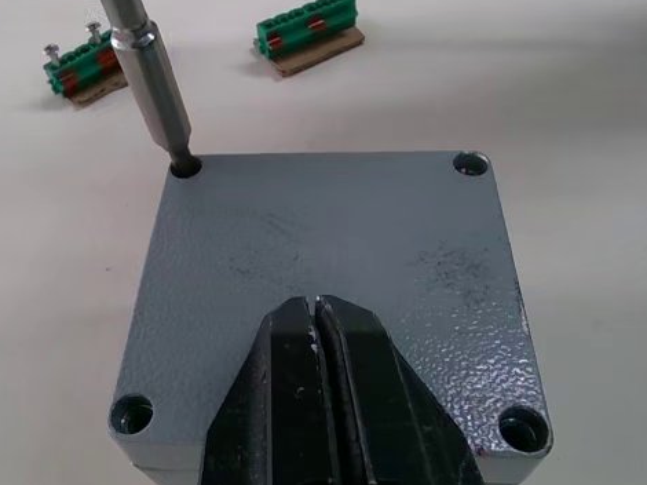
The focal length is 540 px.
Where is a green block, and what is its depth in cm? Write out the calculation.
Position in the image: (332, 14)
Endpoints: (256, 46), (354, 3)
Apparent size = sqrt((354 - 256)**2 + (46 - 3)**2) = 107 px
Actual size ~ 4.7 cm
Depth = focal length * actual size / apparent size = 540 * 4.7 / 107 = 23.7 cm
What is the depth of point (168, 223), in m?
0.123
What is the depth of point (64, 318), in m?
0.178
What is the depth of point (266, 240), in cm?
11.9
